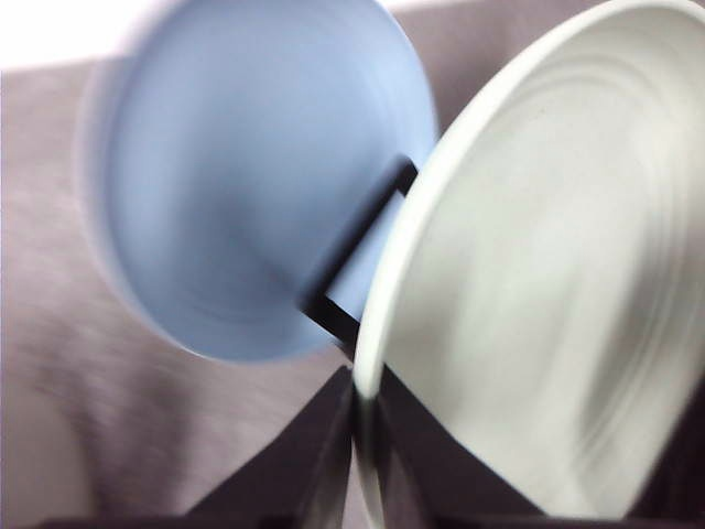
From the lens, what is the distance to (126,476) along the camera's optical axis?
1.154 ft

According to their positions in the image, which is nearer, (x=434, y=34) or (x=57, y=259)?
(x=434, y=34)

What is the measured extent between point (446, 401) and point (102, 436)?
0.320 m

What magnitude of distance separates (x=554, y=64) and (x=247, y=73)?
0.164m

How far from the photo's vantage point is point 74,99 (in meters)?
0.597

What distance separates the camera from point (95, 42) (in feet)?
1.981

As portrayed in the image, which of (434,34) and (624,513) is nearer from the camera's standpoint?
(624,513)

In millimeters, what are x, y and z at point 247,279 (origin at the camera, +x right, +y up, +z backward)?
(-65, -9, -283)

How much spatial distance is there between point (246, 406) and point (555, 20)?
14.58 inches

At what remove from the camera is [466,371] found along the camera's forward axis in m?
0.160

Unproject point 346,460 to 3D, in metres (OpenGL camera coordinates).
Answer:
(-0.003, -0.040, -0.100)

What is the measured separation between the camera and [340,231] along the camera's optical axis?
0.311 metres

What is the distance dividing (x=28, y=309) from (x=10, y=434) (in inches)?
7.97

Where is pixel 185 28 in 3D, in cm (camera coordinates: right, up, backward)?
(-7.6, 10.1, -21.5)

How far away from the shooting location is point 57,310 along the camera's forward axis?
451mm

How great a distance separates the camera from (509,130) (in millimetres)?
138

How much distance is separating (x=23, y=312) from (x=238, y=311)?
0.309 metres

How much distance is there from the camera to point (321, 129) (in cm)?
28.8

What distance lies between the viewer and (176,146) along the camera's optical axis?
234 millimetres

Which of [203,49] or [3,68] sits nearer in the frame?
[203,49]

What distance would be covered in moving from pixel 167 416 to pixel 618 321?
0.998 feet

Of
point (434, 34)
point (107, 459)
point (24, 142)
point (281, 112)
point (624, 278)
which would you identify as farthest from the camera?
point (24, 142)

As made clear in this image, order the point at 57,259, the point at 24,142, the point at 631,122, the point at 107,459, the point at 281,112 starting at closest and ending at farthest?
the point at 631,122, the point at 281,112, the point at 107,459, the point at 57,259, the point at 24,142
